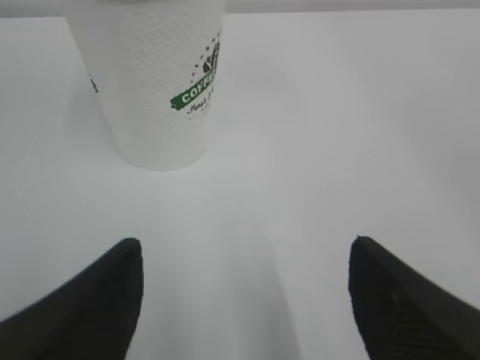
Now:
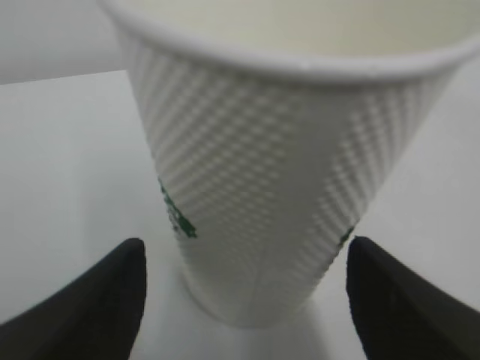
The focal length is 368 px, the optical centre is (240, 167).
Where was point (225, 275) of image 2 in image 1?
[117, 119]
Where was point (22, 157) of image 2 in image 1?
[42, 63]
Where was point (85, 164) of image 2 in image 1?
[80, 71]
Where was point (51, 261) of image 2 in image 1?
[44, 120]
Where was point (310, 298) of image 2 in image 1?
[193, 163]
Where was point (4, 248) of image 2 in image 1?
[19, 110]
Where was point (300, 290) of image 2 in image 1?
[167, 141]
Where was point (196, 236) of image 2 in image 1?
[97, 90]
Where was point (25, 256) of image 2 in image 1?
[30, 115]
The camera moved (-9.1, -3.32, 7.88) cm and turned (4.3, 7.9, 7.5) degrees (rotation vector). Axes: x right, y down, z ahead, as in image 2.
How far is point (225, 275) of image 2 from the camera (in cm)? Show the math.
Same point in image 1: (117, 119)
Lens distortion: small
Without the rotation = (117, 119) rotated by (-4.3, -7.9, -7.5) degrees = (55, 166)
Disparity in x = 55 − 225 = -170 px
Pixels from centre = 55 − 240 = -185 px
Depth = (focal length × move right − pixels from centre × move ahead) ÷ disparity = (368 × (-9.1) − (-185) × 7.88) ÷ (-170) = (-3348.8 − (-1457.8)) ÷ (-170) = -1891 ÷ (-170) = 11.1 cm
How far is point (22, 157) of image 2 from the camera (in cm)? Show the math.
Same point in image 1: (42, 63)
Lens distortion: small
Without the rotation = (42, 63) rotated by (-4.3, -7.9, -7.5) degrees = (-36, 116)
Disparity in x = -36 − 22 = -58 px
Pixels from centre = -36 − 240 = -276 px
Depth = (focal length × move right − pixels from centre × move ahead) ÷ disparity = (368 × (-9.1) − (-276) × 7.88) ÷ (-58) = (-3348.8 − (-2174.88)) ÷ (-58) = -1173.92 ÷ (-58) = 20.2 cm
